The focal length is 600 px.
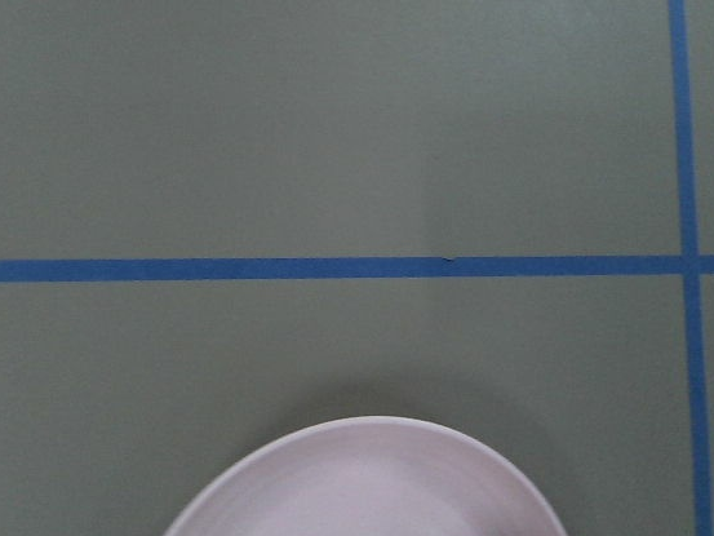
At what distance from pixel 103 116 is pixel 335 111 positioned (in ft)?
0.34

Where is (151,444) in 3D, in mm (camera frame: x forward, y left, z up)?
(257, 89, -76)

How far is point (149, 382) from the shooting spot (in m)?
0.26

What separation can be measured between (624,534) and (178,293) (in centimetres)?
23.5

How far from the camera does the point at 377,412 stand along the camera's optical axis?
0.897 ft

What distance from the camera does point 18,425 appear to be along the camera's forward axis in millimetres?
250

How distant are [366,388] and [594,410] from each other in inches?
4.36

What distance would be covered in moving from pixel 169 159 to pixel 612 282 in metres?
0.22

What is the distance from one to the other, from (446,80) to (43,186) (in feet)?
0.63

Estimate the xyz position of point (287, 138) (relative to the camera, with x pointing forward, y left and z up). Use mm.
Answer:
(277, 32, 60)

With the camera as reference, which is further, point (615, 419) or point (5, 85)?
point (615, 419)

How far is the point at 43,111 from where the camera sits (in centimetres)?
26.1

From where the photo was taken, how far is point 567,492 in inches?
11.18

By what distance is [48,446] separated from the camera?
251 mm

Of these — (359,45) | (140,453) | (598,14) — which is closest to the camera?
(140,453)

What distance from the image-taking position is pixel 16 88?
260mm

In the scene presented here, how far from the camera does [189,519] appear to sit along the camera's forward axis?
251 millimetres

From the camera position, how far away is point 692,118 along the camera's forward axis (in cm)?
31.0

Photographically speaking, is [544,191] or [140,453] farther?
[544,191]

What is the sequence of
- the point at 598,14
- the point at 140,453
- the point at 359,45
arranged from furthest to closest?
the point at 598,14, the point at 359,45, the point at 140,453

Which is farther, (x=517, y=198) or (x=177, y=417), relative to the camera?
(x=517, y=198)

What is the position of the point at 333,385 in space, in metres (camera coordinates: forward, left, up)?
(0.271, 0.011, -0.053)

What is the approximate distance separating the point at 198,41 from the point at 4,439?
0.19 metres
